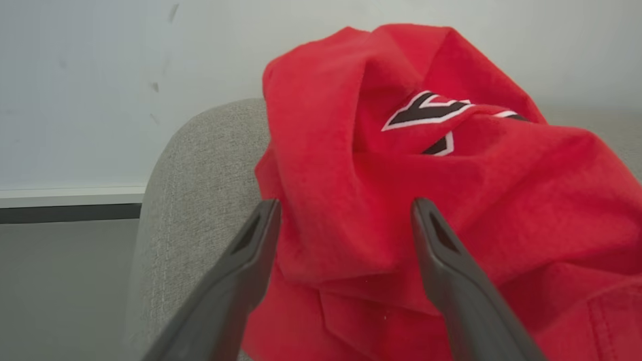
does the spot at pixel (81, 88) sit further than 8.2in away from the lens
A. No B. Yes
B. Yes
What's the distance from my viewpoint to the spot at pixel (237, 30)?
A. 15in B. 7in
A. 15in
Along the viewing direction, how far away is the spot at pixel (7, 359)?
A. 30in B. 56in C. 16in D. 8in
C. 16in
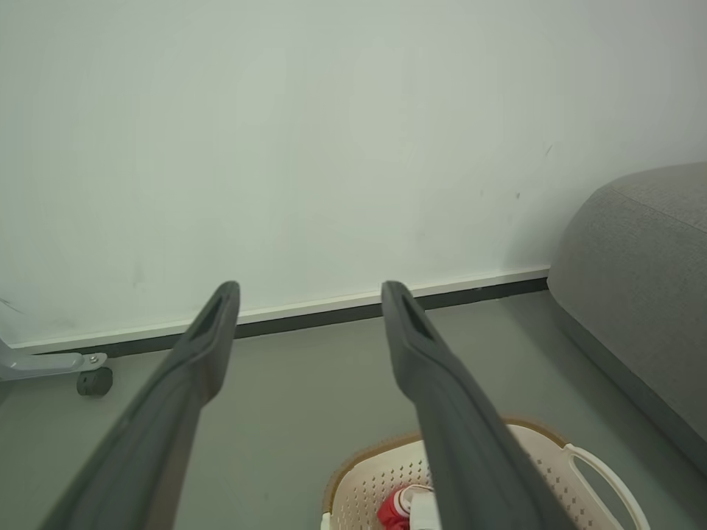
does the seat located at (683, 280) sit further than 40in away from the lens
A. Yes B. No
B. No
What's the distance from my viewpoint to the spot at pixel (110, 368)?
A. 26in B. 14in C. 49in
A. 26in
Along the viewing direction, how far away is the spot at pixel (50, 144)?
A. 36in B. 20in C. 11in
B. 20in
